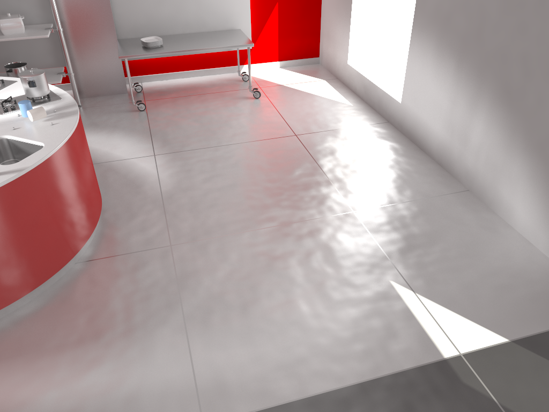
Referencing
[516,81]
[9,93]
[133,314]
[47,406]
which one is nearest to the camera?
[47,406]

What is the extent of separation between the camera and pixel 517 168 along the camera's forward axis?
359 cm

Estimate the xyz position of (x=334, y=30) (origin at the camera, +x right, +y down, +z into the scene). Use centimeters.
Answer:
(80, -235, 640)

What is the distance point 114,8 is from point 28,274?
3.88m

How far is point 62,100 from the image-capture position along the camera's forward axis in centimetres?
370

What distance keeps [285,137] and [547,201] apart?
8.53 feet

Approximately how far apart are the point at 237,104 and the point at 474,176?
9.72 ft

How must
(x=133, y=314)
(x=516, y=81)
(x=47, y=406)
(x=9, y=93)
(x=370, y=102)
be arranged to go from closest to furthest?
(x=47, y=406) < (x=133, y=314) < (x=516, y=81) < (x=9, y=93) < (x=370, y=102)

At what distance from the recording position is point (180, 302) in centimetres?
311

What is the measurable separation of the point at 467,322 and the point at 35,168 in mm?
2810

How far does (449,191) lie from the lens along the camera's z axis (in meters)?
4.17

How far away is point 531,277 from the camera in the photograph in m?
3.27

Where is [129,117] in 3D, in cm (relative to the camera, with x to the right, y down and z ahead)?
(-170, -103, 556)

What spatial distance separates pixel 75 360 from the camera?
108 inches

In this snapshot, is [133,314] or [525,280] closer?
[133,314]

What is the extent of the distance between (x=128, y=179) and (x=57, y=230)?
1.33m

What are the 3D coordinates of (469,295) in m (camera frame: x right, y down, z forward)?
(1.29, 0.59, 3.14)

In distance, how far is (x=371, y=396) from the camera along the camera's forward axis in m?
2.53

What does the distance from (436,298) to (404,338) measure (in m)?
0.44

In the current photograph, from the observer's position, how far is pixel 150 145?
4.96 meters

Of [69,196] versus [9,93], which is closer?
[69,196]

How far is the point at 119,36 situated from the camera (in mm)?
5864

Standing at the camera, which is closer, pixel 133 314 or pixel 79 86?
pixel 133 314
